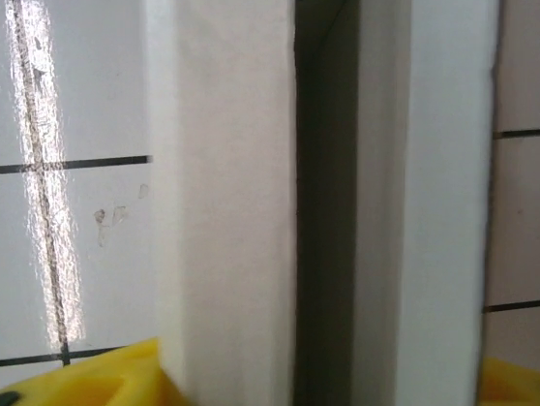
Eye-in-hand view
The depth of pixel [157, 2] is 6.3cm.
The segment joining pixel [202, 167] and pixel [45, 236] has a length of 16.9cm.
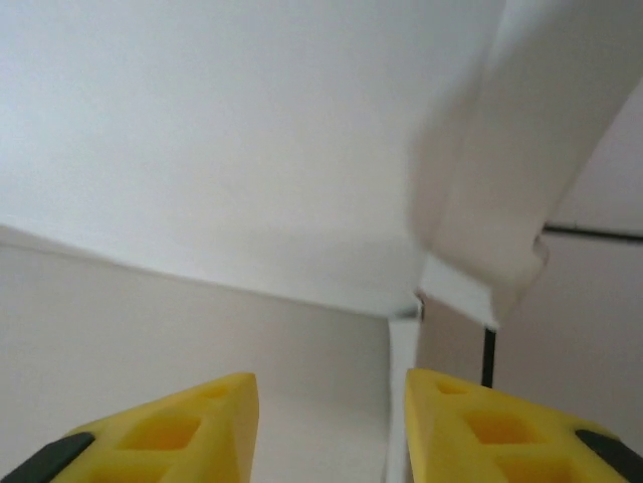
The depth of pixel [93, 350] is 16.3cm.
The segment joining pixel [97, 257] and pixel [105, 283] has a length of 1.2cm.
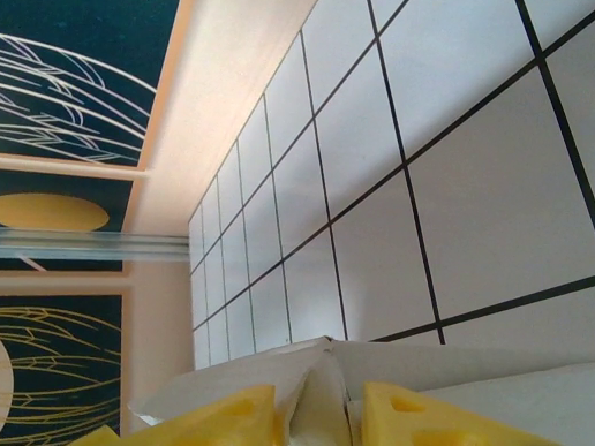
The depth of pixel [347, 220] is 34.2cm.
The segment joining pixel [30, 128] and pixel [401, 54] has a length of 45.6cm.
